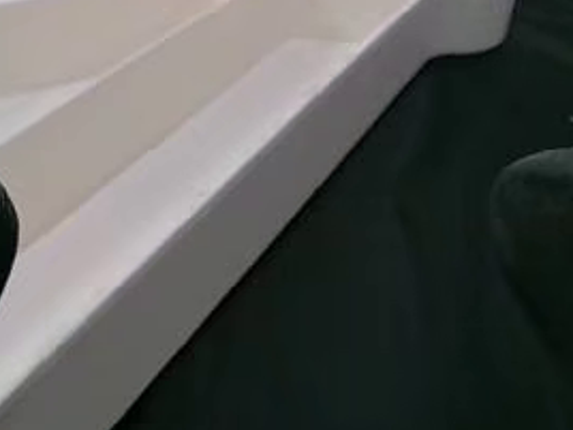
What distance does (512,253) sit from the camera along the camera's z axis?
0.098 meters

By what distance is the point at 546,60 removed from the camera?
0.321 m

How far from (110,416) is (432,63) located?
194mm

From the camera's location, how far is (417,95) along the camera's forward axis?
0.979 ft

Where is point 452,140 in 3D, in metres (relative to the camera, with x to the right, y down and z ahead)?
(0.051, -0.024, 0.276)

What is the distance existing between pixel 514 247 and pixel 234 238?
0.364 ft

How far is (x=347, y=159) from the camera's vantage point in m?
0.264

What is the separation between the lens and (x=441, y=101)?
0.296 meters

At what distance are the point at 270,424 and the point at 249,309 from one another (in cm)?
3.5

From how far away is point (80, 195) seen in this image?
207 millimetres

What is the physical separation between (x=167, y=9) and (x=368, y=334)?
0.450 feet

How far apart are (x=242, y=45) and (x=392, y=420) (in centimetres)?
13.6

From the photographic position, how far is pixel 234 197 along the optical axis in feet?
0.642

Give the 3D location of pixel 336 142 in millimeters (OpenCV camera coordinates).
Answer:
(14, -21, 250)

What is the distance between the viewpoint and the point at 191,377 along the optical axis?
191mm

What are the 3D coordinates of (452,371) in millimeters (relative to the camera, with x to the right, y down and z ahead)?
(35, 33, 196)

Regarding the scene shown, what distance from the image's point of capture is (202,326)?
204 mm

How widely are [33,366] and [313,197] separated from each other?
11.8 cm
